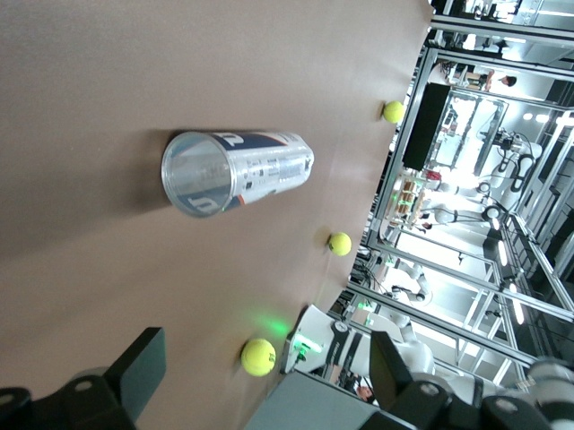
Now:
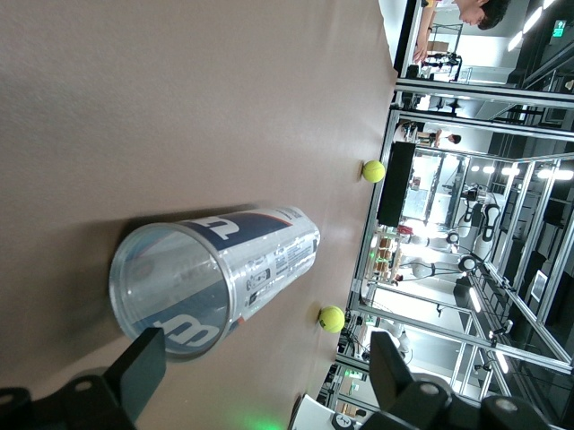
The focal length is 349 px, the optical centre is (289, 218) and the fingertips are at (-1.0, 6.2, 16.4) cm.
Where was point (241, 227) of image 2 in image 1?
[245, 140]
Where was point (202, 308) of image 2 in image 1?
[218, 194]
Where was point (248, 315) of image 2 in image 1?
[248, 198]
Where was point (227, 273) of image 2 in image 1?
[232, 167]
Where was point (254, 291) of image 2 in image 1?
[249, 181]
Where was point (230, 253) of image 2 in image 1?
[235, 155]
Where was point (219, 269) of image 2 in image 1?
[227, 162]
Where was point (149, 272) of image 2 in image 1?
[184, 162]
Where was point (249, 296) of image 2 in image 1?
[245, 182]
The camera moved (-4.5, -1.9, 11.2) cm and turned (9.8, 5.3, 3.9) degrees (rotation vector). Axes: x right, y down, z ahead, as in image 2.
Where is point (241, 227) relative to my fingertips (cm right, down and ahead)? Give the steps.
Same point in image 1: (245, 140)
Lens distortion: small
Without the rotation = (245, 140) rotated by (-9.8, -5.3, -3.9) degrees = (210, 204)
Disparity in x = 210 - 241 = -31 px
Pixels from centre = 210 - 289 = -79 px
Depth = (focal length * move right - pixels from centre * move ahead) / disparity = (349 * (-4.5) - (-79) * 11.2) / (-31) = (-1570.5 - (-884.8)) / (-31) = -685.7 / (-31) = 22.1 cm
Right of the camera = (x - centre x) * depth / focal length = (241 - 289) * 22.1 / 349 = -3.0 cm
Down from the camera = (y - centre y) * depth / focal length = (227 - 218) * 22.1 / 349 = 0.6 cm
From the fingertips = (right, down, depth) - fingertips = (-3.0, 0.6, 22.1) - (-1.0, 6.2, 16.4) = (-2.0, -5.6, 5.7) cm
Would the fingertips close on that exact spot? no
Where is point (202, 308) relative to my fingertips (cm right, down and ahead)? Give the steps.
Same point in image 1: (218, 194)
Lens distortion: small
Without the rotation = (218, 194) rotated by (-9.8, -5.3, -3.9) degrees = (184, 260)
Disparity in y = 260 - 308 = -48 px
Pixels from centre = 260 - 218 = 42 px
Depth = (focal length * move down - pixels from centre * move ahead) / disparity = (349 * (-1.9) - 42 * 11.2) / (-48) = (-663.1 - 470.4) / (-48) = -1133.5 / (-48) = 23.6 cm
Right of the camera = (x - centre x) * depth / focal length = (202 - 289) * 23.6 / 349 = -5.9 cm
Down from the camera = (y - centre y) * depth / focal length = (308 - 218) * 23.6 / 349 = 6.1 cm
From the fingertips = (right, down, depth) - fingertips = (-5.9, 6.1, 23.6) - (-1.0, 6.2, 16.4) = (-4.9, -0.1, 7.2) cm
Would the fingertips close on that exact spot? no
